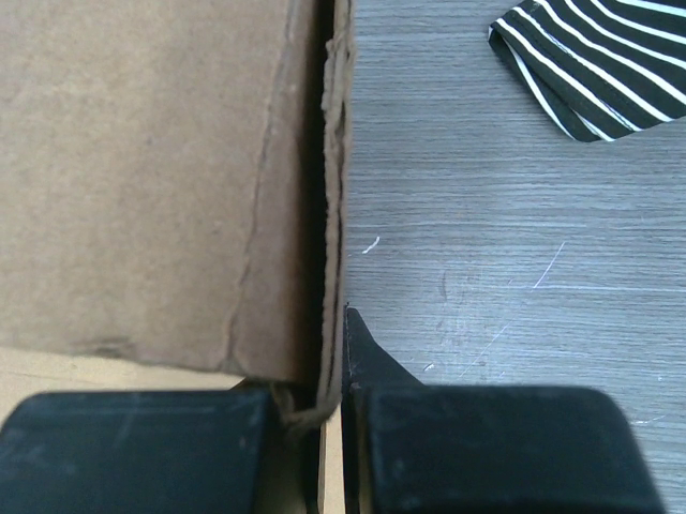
From the camera's viewpoint, the farther of pixel (x=583, y=72) and pixel (x=83, y=374) is pixel (x=83, y=374).
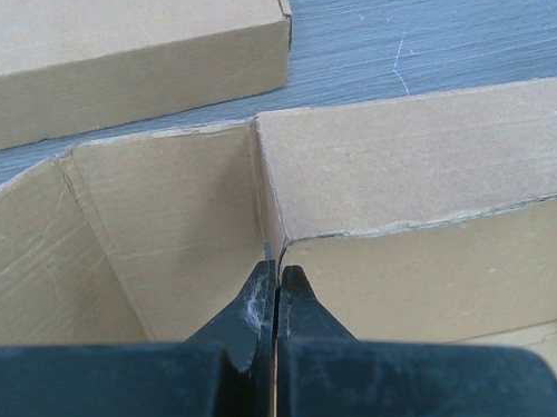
From the camera's viewpoint, the farther of pixel (x=116, y=79) and pixel (x=410, y=160) is pixel (x=116, y=79).
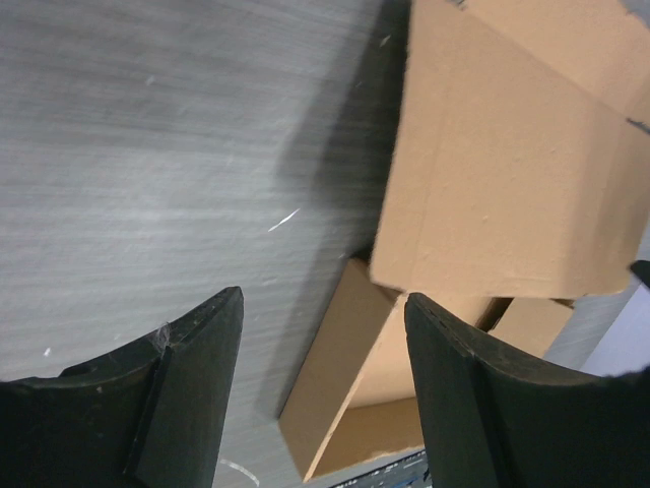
From the camera's viewpoint, the farther of pixel (x=379, y=327) and pixel (x=45, y=47) is pixel (x=379, y=327).
